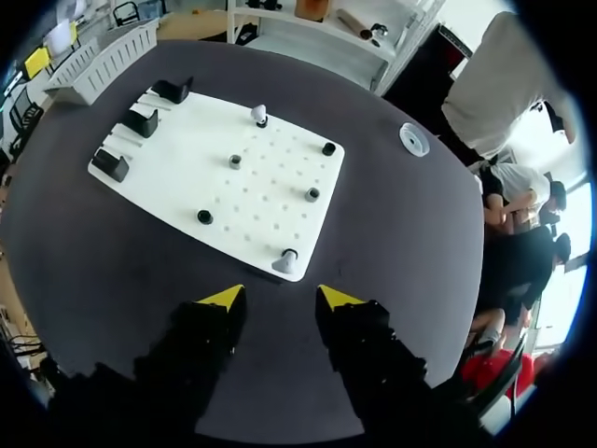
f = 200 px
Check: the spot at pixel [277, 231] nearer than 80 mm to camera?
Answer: no
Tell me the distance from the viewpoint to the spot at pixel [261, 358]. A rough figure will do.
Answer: 149 mm
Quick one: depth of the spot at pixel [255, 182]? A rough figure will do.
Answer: 187 mm
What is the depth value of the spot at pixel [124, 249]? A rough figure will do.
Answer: 149 mm
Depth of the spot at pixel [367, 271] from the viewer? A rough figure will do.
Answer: 190 mm
